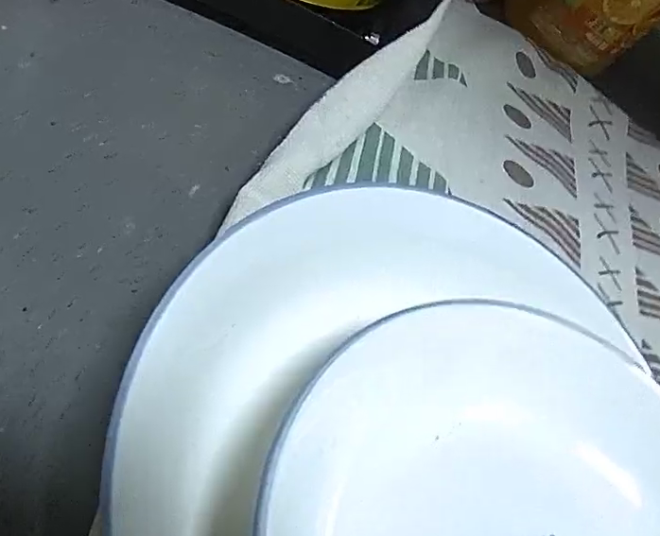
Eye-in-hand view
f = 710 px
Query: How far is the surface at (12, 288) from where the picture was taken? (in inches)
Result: Roughly 7.5 in from the viewpoint.
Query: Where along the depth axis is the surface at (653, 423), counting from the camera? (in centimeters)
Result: Approximately 20.6 cm.
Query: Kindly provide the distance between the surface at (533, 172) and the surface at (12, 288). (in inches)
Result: Roughly 9.6 in.
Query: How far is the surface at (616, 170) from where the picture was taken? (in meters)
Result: Its depth is about 0.385 m.
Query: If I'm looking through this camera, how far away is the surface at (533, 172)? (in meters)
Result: The camera is 0.333 m from the surface at (533, 172).
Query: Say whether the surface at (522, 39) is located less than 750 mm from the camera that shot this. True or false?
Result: True.
